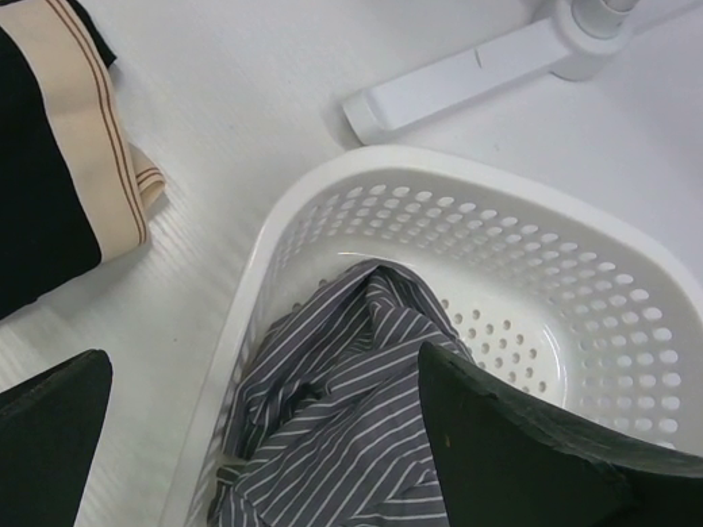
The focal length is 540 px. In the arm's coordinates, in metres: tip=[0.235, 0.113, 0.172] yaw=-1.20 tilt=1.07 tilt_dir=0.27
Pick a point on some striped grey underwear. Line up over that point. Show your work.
Striped grey underwear: at (337, 488)
Going straight down, the gripper lands at: (238, 369)
Error right in the image ≈ 0.045 m
Error up in the image ≈ -0.051 m
Image right, in the arm's axes = (cos(yaw), sin(yaw)) = (cos(-1.20), sin(-1.20)) = (0.362, -0.932)
Image up, in the arm's axes = (-sin(yaw), cos(yaw)) = (0.932, 0.362)
Move = error right × image right + error up × image up = 0.045 × (0.362, -0.932) + (-0.051) × (0.932, 0.362) = (-0.031, -0.060) m
Target = tip + move = (0.235, 0.113) + (-0.031, -0.060) = (0.204, 0.053) m
Length of the move = √((-0.031)² + (-0.060)²) = 0.068 m
Lined up already (within 0.02 m)? 0.068 ≥ 0.02, so no
